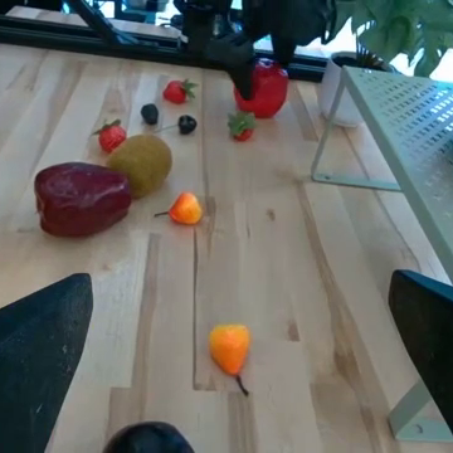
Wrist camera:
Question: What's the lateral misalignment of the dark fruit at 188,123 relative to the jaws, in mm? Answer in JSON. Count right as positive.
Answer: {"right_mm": -43}

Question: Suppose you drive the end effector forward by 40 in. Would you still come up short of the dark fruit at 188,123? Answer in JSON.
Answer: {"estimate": false}

